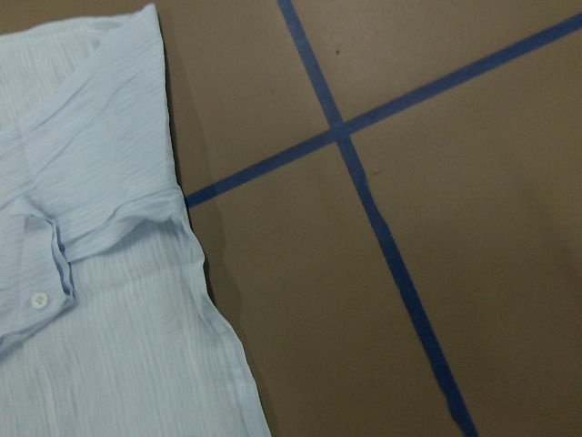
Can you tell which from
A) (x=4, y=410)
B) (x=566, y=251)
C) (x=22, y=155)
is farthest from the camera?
(x=22, y=155)

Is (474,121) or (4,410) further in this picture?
(4,410)

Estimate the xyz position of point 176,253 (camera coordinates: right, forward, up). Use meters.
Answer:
(-0.083, 0.303, -0.026)

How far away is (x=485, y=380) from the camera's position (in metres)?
0.239

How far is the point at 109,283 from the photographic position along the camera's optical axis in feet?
1.035

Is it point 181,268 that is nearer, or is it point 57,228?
point 181,268

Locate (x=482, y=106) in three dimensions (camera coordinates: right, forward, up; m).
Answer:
(0.120, 0.266, 0.070)

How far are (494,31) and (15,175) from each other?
389mm

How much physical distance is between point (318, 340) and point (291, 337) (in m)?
0.018

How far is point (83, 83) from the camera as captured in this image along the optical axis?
357 millimetres

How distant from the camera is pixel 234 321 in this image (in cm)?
28.7

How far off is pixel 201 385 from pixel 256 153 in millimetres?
164

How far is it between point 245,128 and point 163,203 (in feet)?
0.263

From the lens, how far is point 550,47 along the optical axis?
0.261 m

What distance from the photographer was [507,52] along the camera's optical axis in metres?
0.268

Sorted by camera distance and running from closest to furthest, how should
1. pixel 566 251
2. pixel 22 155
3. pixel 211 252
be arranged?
pixel 566 251 < pixel 211 252 < pixel 22 155

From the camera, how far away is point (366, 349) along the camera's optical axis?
260 millimetres

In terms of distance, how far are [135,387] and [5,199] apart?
201 millimetres

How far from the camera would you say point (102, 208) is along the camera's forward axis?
0.325 meters

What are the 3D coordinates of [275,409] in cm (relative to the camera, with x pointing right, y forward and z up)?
(-1.0, 26.9, -12.3)

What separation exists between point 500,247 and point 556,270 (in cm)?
3.1

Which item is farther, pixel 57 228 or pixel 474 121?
pixel 57 228

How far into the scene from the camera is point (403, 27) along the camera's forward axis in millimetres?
290
